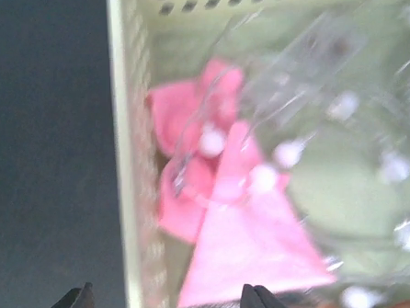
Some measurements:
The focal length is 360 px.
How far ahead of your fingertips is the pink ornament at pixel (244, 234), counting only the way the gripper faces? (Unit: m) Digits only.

0.104

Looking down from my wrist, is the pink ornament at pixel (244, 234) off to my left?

no

